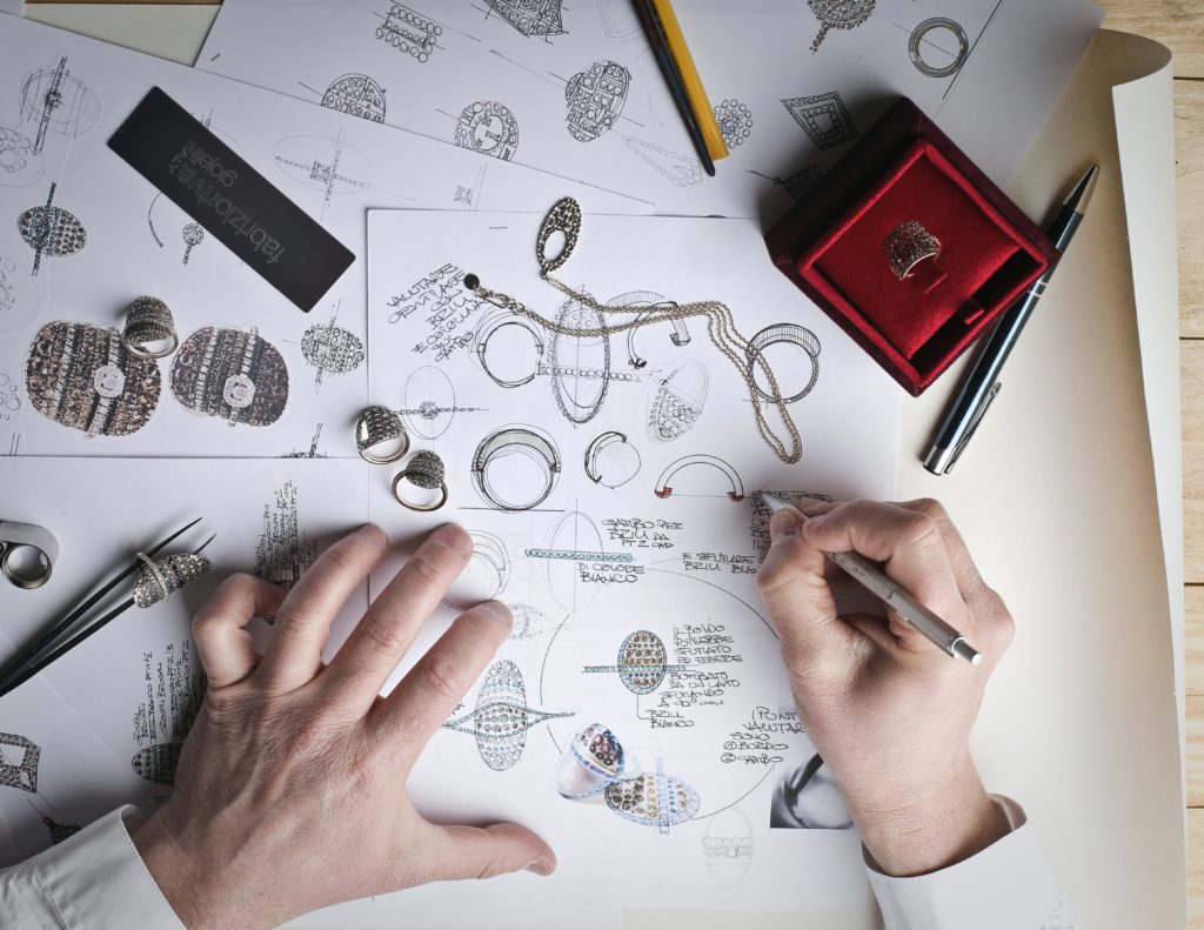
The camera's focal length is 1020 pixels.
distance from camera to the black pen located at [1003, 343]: 0.401 m.
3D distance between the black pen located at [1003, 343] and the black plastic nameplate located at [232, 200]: 0.308 m.
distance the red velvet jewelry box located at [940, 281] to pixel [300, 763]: 0.301 m.
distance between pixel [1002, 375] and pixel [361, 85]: 0.279 m.
